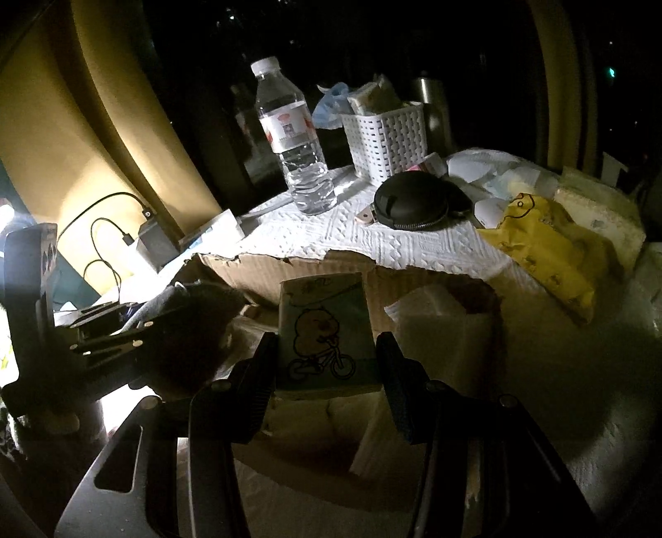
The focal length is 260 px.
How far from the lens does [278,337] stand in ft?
0.38

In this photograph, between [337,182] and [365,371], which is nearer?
[365,371]

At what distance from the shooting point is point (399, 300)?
16.1cm

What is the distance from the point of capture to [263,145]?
45.7 cm

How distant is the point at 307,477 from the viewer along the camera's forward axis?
0.297ft

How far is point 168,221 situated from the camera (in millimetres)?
340

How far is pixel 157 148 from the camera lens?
0.828 feet

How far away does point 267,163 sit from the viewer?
18.60 inches

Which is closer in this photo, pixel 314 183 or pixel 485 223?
pixel 485 223

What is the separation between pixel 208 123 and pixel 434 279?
0.40 metres

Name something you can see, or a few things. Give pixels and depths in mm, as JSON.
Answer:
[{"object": "white perforated basket", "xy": [389, 137], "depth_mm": 296}, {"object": "yellow packet", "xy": [546, 248], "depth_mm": 149}, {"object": "pale green tissue pack", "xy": [325, 331], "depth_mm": 112}, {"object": "folded white towel", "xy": [443, 327], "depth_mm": 127}, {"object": "round black case", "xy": [414, 205], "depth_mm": 248}]

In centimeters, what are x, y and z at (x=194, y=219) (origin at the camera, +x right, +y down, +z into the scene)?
(-21.3, -8.1, 36.3)

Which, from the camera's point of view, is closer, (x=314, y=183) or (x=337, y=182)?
(x=314, y=183)

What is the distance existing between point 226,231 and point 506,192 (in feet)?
1.23

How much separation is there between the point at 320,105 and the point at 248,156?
17.0 cm

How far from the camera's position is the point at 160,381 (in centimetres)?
12.8

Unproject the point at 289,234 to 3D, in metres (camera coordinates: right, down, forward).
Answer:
(-0.051, -0.048, 0.333)

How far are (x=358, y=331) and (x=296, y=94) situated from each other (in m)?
0.27
